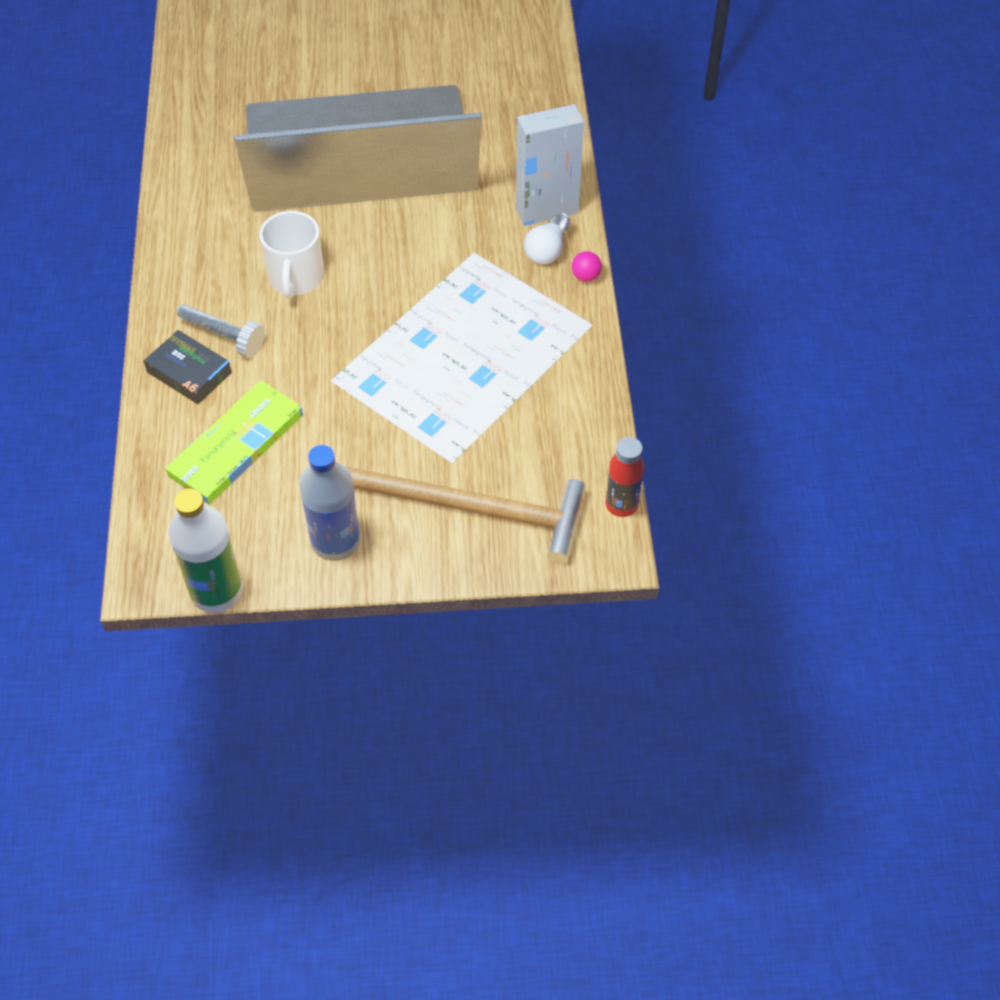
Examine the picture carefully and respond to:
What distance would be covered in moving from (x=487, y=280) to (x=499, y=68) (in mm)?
443

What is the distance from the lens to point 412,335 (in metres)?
2.00

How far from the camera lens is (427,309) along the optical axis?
6.629ft

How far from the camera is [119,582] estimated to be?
69.99 inches

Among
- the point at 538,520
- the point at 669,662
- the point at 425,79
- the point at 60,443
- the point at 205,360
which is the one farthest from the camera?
the point at 60,443

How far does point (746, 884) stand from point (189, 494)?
1.26 meters

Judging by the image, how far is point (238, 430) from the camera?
1.88 metres

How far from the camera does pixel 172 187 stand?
2.15 metres

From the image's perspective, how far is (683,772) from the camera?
99.01 inches

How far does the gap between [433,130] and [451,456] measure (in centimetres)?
44.6

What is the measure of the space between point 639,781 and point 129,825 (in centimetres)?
86.2

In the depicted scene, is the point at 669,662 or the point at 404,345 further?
the point at 669,662

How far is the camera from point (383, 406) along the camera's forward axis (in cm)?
192.7

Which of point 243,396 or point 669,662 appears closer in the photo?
point 243,396

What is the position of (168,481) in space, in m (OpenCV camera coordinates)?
(-0.420, -0.023, 1.860)

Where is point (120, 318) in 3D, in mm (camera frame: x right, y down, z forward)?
(-795, -380, 3075)

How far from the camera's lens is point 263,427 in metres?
1.88
